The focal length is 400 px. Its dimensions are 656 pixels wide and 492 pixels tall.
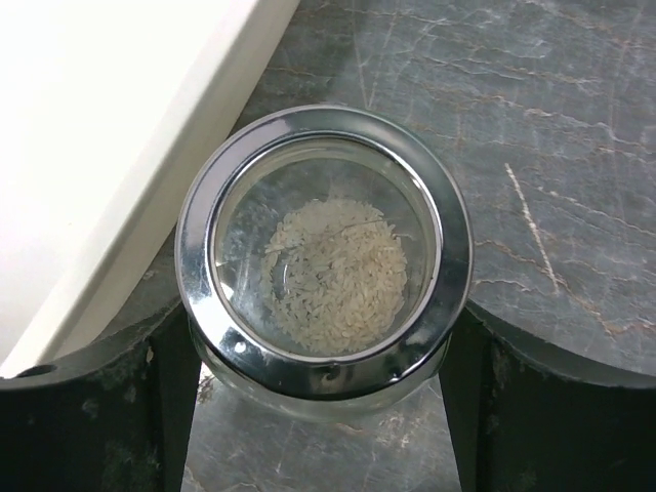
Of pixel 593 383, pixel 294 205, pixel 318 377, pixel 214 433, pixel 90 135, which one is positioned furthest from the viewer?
pixel 90 135

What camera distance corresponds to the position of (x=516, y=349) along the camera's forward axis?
0.087 meters

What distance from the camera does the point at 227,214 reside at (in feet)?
0.367

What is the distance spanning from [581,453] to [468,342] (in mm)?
46

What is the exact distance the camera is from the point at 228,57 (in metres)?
0.125

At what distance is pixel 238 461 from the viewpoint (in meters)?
0.182

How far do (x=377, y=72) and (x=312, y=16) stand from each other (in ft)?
0.157

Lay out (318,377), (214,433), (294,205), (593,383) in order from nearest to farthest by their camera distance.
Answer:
(593,383), (318,377), (294,205), (214,433)

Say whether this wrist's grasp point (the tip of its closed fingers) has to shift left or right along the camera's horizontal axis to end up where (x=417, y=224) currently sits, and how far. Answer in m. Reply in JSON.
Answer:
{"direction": "right", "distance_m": 0.028}

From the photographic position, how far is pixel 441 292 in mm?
103

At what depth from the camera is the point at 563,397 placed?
0.066 metres

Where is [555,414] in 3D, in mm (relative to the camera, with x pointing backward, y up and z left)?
(-69, -29, -40)

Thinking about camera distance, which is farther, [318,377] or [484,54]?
[484,54]

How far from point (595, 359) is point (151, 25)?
0.282 m

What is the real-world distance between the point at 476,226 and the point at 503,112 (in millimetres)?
63

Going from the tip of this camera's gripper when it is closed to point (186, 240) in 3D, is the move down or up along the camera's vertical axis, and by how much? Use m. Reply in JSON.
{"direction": "up", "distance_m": 0.020}

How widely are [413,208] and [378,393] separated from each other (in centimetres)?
5.1

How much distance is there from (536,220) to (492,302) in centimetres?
4.7

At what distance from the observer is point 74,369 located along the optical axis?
76 mm

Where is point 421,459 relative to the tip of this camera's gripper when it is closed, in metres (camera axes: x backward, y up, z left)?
(-0.033, -0.079, -0.046)

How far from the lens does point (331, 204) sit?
0.118m

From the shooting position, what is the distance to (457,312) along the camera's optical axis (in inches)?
4.06

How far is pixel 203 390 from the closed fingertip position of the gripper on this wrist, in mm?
83

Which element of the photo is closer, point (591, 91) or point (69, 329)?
point (69, 329)

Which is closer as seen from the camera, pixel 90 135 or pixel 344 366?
pixel 344 366

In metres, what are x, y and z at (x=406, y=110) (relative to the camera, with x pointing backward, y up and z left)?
(-0.207, 0.071, -0.042)

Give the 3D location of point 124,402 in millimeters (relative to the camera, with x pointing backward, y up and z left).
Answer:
(-82, -32, 42)
